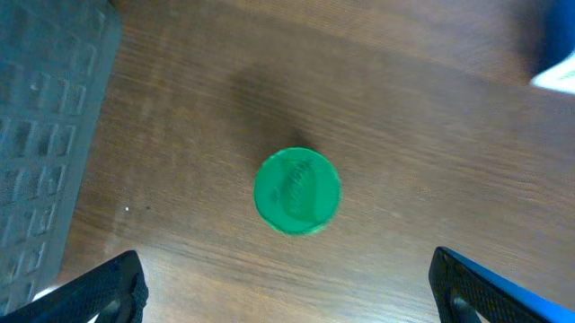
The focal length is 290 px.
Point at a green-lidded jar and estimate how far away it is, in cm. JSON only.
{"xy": [296, 187], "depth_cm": 21.8}
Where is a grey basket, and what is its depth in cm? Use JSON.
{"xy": [58, 32], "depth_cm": 21.6}
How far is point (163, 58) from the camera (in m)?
0.31
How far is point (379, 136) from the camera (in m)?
0.30
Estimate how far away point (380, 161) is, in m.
0.30
